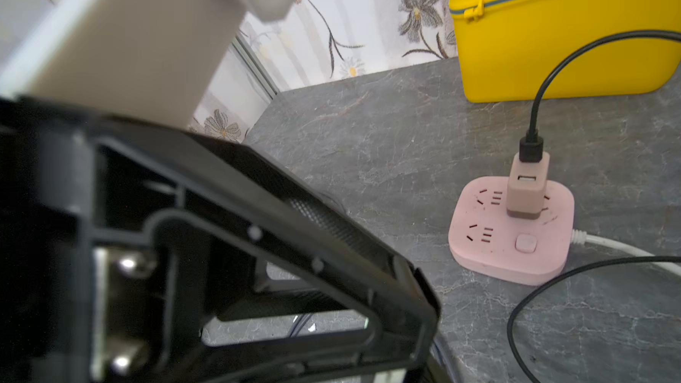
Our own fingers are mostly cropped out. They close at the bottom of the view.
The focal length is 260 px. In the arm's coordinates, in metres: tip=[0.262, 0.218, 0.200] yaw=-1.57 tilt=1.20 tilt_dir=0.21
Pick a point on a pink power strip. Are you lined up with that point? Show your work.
Pink power strip: at (513, 249)
Where the gripper would land if it went straight down: (339, 366)
Offset right in the image ≈ 0.096 m
Offset up in the image ≈ 0.110 m
Image right, in the arm's axes = (cos(yaw), sin(yaw)) = (cos(-1.57), sin(-1.57)) = (0.001, -1.000)
Image up, in the arm's axes = (-sin(yaw), cos(yaw)) = (1.000, 0.001)
Move = offset right × image right + offset up × image up = 0.096 × (0.001, -1.000) + 0.110 × (1.000, 0.001) = (0.110, -0.096) m
Target = tip + move = (0.262, 0.218) + (0.110, -0.096) = (0.372, 0.122) m
Length of the move = √(0.110² + (-0.096)²) = 0.146 m
Lined up (within 0.02 m)? 0.146 ≥ 0.02, so no
